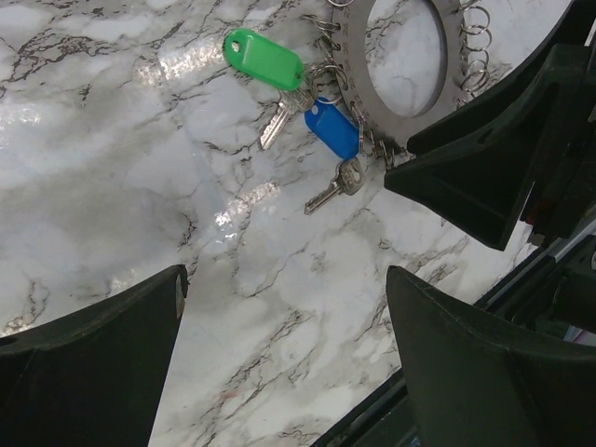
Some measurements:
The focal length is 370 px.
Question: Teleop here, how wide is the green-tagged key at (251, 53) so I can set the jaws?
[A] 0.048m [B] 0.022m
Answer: B

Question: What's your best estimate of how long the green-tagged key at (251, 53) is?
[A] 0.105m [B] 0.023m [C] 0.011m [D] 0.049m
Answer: D

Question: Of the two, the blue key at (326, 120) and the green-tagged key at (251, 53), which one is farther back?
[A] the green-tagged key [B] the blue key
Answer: B

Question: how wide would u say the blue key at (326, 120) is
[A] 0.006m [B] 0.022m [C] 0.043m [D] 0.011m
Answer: B

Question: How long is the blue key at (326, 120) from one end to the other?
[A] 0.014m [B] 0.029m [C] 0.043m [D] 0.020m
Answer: C

